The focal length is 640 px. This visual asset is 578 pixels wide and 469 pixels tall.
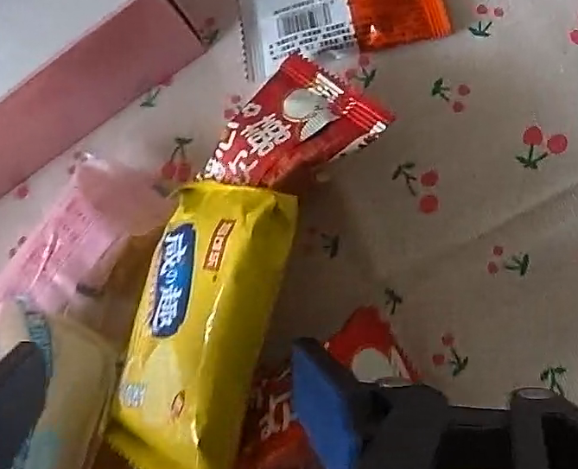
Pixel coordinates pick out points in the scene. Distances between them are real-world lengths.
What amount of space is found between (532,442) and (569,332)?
0.299ft

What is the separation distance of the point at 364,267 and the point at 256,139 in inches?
1.86

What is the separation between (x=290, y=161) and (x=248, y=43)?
0.198ft

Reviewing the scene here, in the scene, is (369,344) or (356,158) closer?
(369,344)

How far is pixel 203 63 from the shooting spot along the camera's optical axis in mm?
220

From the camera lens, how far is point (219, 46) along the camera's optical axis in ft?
0.721

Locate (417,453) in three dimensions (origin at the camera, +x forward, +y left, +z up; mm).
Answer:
(78, -17, -28)

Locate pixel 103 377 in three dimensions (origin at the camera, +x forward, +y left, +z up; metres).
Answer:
(0.182, 0.054, -0.043)

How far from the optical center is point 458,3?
0.194 meters

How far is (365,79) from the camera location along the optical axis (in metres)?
0.198

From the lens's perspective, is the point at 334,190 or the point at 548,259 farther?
the point at 334,190

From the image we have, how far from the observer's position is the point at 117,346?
19.5 cm

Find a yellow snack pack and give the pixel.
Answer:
[212, 320]

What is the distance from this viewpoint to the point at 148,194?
213mm

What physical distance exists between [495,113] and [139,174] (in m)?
0.119

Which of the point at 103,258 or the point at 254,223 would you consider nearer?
the point at 254,223

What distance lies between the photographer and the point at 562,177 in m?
0.171

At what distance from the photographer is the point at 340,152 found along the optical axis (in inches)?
6.72
